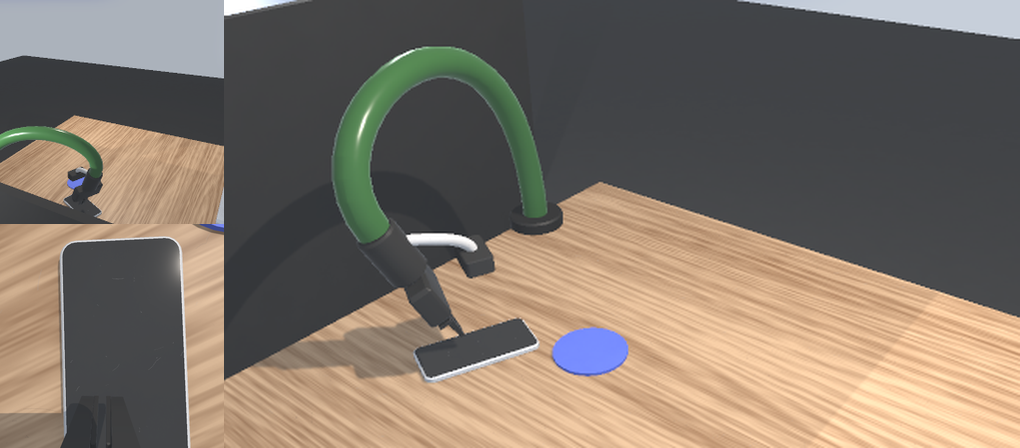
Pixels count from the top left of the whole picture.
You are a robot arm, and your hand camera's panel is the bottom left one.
### Give me the direct distance from pixel 38,433 to the phone @ 126,334.
3.3in.

### What is the depth value of pixel 1,401?
4.9in.

### Guess how far the phone @ 126,334 is from the lens.
4.5in.

### From where this photo was taken, how far away is pixel 78,304?
4.6in.

### How far does the camera sit from pixel 149,300?
4.6in.

